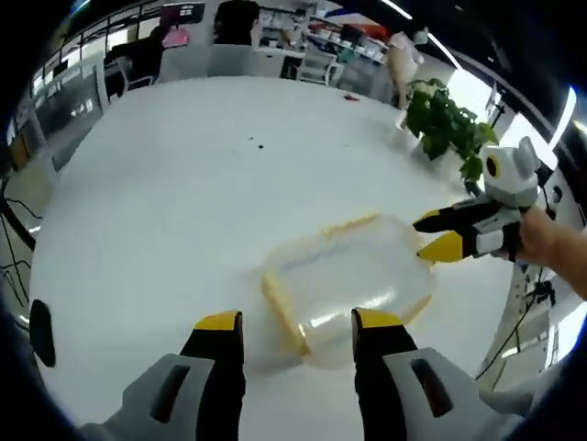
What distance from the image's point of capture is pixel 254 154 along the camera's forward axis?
0.323 meters

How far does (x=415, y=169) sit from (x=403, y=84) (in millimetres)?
931

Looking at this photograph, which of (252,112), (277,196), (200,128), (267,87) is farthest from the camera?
(267,87)

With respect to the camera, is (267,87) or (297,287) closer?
(297,287)

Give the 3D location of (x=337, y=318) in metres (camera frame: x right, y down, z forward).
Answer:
(0.044, 0.108, 0.196)

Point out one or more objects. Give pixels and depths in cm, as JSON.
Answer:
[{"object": "white table", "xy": [156, 202], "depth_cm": 21.8}, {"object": "container", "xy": [347, 287], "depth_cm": 22.1}]

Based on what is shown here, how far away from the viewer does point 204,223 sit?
0.732 ft

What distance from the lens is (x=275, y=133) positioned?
0.384m

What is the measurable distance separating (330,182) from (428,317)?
27.9 cm

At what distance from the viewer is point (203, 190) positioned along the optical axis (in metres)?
0.251

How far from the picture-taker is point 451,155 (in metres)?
0.435

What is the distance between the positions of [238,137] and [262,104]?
0.207m

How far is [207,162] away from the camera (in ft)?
0.940

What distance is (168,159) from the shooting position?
0.269 metres

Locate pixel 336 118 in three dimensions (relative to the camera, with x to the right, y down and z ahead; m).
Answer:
(0.116, -0.318, 0.533)

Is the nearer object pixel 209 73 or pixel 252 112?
pixel 252 112

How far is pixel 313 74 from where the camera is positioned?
2150 millimetres

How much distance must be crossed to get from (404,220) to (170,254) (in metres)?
0.379
